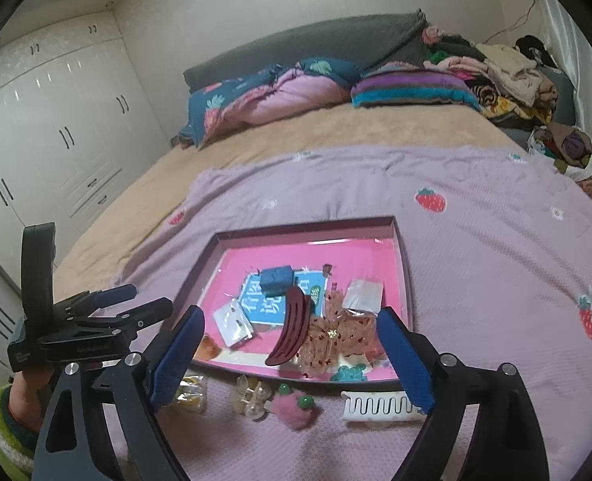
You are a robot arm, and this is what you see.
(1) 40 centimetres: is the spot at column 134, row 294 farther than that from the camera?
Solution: No.
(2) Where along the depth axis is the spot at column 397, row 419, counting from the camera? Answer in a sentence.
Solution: I'd say 14.6 centimetres.
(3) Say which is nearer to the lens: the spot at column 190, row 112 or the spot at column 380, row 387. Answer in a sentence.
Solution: The spot at column 380, row 387 is the nearer one.
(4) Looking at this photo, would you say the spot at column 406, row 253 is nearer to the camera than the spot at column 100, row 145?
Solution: Yes.
